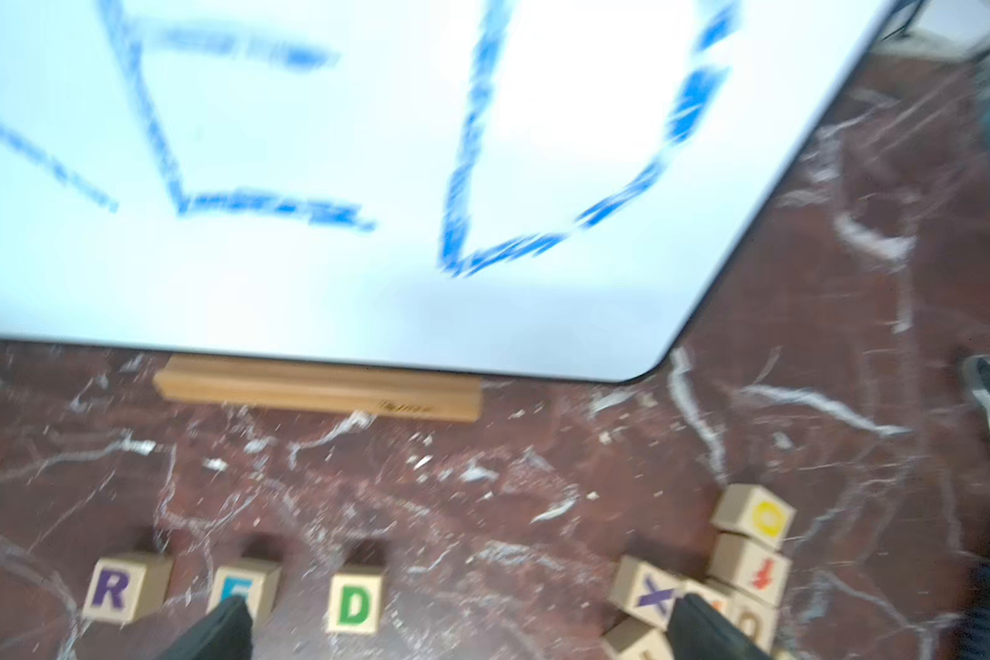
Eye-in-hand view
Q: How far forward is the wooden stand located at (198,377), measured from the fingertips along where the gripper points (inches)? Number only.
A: 6.2
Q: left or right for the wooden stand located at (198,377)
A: left
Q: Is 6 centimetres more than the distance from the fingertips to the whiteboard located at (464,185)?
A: No
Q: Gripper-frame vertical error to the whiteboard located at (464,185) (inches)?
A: 2.9 up
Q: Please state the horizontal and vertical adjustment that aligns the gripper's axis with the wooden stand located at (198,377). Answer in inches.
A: 6.1 left, 1.0 down
